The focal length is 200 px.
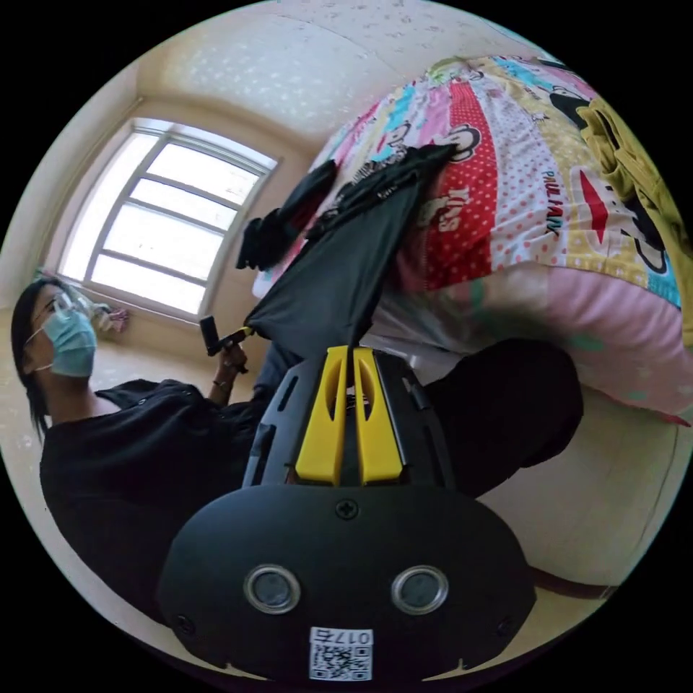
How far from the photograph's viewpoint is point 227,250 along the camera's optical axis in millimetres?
1293

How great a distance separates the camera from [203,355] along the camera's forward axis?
1368 millimetres

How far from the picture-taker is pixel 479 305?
211 mm

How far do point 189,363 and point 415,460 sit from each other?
1682mm

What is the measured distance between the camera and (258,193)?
1.239 m

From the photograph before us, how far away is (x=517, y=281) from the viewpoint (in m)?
0.159

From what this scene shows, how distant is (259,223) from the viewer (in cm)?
69.7

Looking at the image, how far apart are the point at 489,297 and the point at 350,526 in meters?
0.251

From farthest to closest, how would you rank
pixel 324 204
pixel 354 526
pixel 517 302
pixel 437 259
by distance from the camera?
pixel 324 204
pixel 437 259
pixel 517 302
pixel 354 526

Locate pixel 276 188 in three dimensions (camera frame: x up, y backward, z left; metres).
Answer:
(1.379, -1.290, 0.572)

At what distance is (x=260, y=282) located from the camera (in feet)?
3.093

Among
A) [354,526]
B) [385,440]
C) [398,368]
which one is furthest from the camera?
[398,368]

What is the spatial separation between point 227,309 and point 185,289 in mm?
400

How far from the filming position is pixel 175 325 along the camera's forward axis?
3.865ft

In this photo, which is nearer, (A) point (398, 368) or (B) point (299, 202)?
(A) point (398, 368)

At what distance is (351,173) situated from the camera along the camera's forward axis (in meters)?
0.532

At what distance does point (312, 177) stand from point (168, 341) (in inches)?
56.73

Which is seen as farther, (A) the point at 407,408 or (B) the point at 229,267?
(B) the point at 229,267

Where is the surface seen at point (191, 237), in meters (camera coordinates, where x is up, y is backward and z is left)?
(0.928, -1.176, 1.231)

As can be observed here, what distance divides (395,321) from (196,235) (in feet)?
5.775

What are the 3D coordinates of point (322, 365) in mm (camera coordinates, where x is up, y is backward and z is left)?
(-6, -101, 12)

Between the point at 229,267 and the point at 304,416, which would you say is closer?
the point at 304,416
